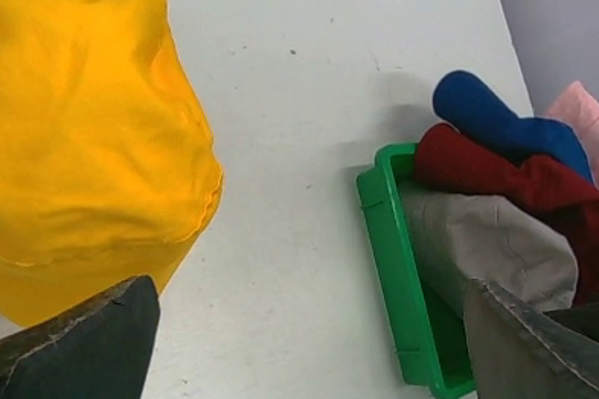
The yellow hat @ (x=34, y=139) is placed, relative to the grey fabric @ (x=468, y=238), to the left in this shot.
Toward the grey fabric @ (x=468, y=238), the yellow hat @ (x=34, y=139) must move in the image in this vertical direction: down.
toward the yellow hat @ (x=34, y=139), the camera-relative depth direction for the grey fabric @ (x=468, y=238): closer
